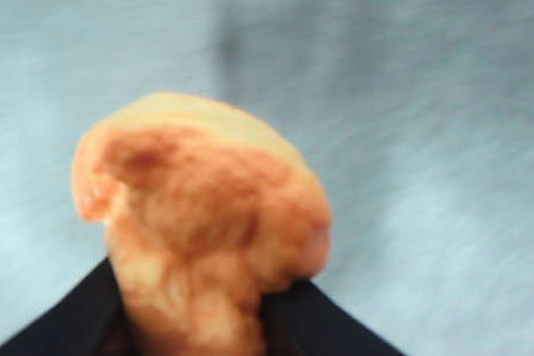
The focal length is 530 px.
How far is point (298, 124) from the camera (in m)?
0.160
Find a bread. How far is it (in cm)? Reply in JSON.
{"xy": [212, 208], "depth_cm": 8.3}
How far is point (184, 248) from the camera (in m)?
0.083
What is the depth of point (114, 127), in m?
0.093
